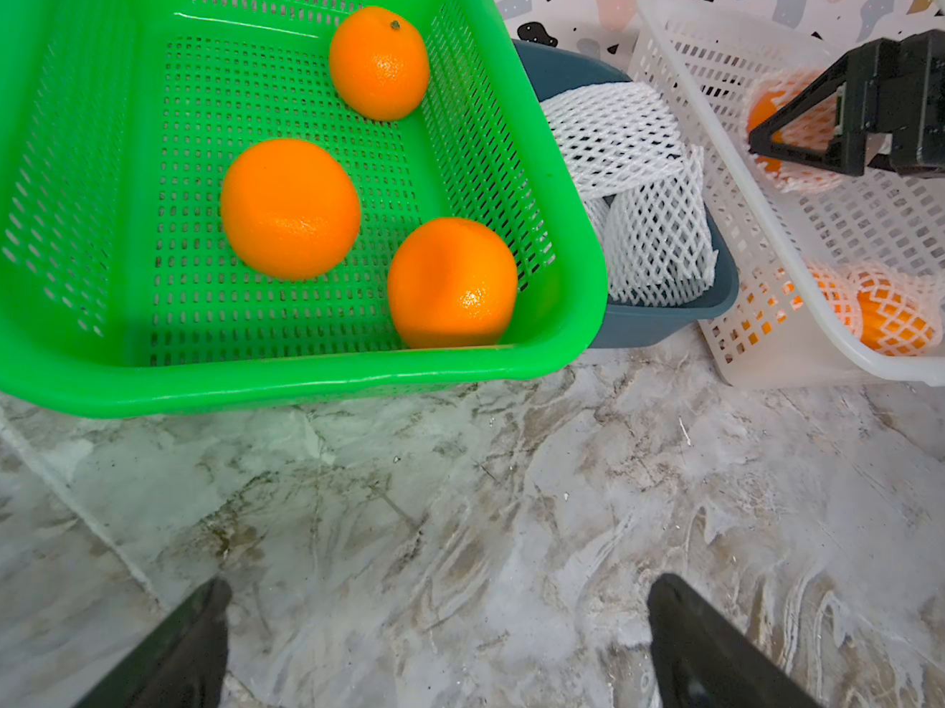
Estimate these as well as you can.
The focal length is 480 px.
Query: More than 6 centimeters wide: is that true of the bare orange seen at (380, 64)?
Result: yes
